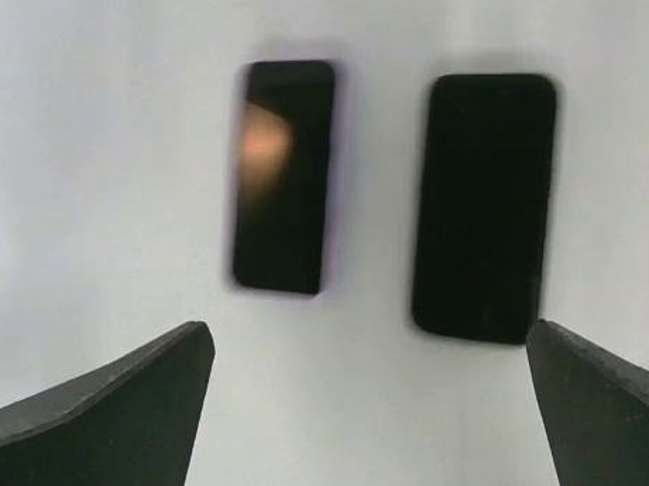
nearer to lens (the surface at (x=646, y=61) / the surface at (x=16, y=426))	surface at (x=16, y=426)
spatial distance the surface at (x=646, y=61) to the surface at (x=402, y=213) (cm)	15.8
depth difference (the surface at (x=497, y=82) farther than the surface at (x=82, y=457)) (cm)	22.7
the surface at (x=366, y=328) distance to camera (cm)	33.9
